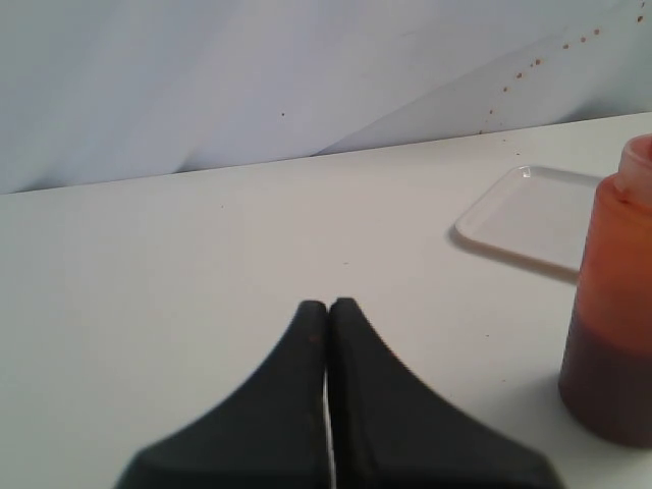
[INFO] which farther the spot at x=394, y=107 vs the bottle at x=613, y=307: The spot at x=394, y=107.
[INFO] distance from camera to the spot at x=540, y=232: 497mm.
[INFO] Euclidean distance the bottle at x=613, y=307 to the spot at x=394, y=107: 488mm.
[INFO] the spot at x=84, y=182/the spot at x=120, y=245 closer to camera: The spot at x=120, y=245.
